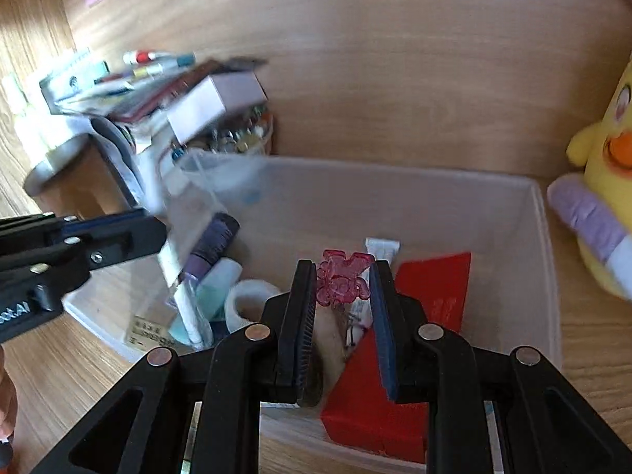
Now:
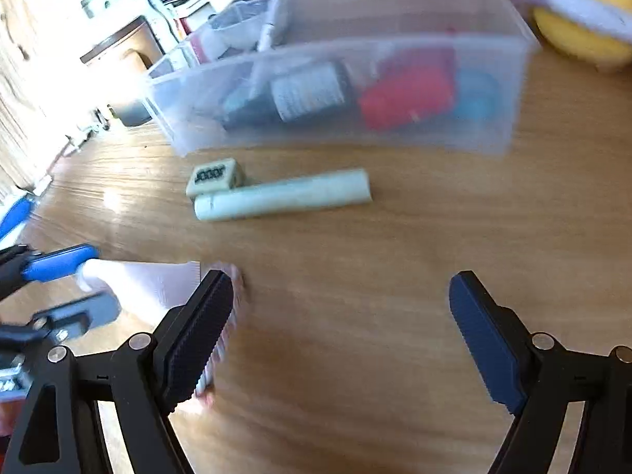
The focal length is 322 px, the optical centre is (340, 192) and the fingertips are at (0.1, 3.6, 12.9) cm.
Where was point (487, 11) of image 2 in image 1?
[518, 235]
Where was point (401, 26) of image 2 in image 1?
[403, 230]
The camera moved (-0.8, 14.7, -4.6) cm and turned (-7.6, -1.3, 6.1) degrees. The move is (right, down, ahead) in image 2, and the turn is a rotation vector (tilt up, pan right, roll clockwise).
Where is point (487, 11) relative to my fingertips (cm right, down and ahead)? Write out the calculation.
Match in image 1: (518, 235)
Lens distortion: too large to triangulate
Depth ≈ 21.3 cm
Right of the camera ≈ 12.1 cm
Down from the camera ≈ -14.9 cm
Offset = (right, down, depth) - fingertips = (12.1, -14.9, 21.3) - (0.1, 3.6, 12.9) = (12.0, -18.5, 8.4) cm
Would closing now pinch that exact spot? no
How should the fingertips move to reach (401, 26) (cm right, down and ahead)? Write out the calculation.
Match in image 1: (403, 230)
Lens distortion: too large to triangulate
Depth ≈ 26.9 cm
Right of the camera ≈ 5.8 cm
Down from the camera ≈ -15.6 cm
Offset = (right, down, depth) - fingertips = (5.8, -15.6, 26.9) - (0.1, 3.6, 12.9) = (5.7, -19.2, 14.0) cm
Would closing now pinch that exact spot? no
